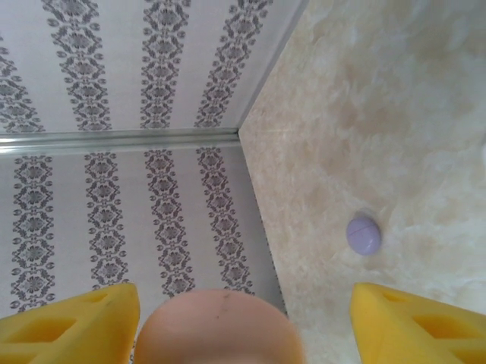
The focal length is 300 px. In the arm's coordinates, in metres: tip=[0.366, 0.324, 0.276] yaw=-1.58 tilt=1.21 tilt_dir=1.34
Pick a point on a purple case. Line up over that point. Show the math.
Purple case: at (363, 233)
Spot straight below the gripper: (245, 297)
Offset right in the image ~ -0.196 m (measured in the arm's xy plane; from this camera angle, the point appears right of the landing spot)
Offset up in the image ~ -0.096 m (measured in the arm's xy plane; from this camera angle, the point appears above the landing spot)
Image right, in the arm's axes = (cos(yaw), sin(yaw)) = (cos(-1.58), sin(-1.58)) = (-0.009, -1.000)
Image up, in the arm's axes = (-sin(yaw), cos(yaw)) = (1.000, -0.009)
Move = offset right * image right + offset up * image up = -0.196 * (-0.009, -1.000) + (-0.096) * (1.000, -0.009) = (-0.094, 0.197) m
Goal = tip + move = (0.366, 0.324) + (-0.094, 0.197) = (0.272, 0.521) m
Distance to move = sqrt((-0.094)**2 + 0.197**2) = 0.218 m
Lined up to begin with (within 0.02 m)? 0.218 >= 0.02, so no
